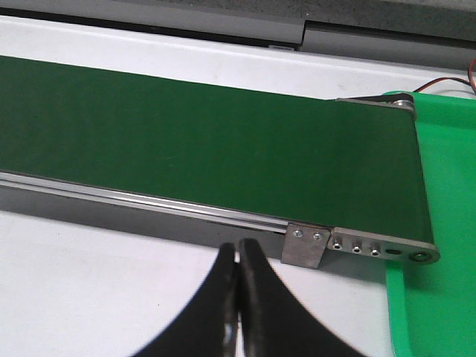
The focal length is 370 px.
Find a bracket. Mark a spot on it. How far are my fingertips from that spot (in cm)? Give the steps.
Where the fingertips would meet: at (244, 270), depth ≈ 11.7 cm
Bracket: at (306, 244), depth ≈ 30.2 cm
Ahead = object depth - fingertip depth = 30.2 - 11.7 = 18.5 cm
Right of the fingertips ≈ 5.6 cm
Down from the fingertips ≈ 2.9 cm
Straight-line distance = sqrt(ahead^2 + right^2 + down^2) = sqrt(18.5^2 + 5.6^2 + 2.9^2) = 19.5 cm
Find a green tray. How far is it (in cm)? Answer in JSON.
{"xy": [446, 187], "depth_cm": 39.0}
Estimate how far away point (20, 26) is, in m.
0.576
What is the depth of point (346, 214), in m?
0.290
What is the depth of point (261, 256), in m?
0.098
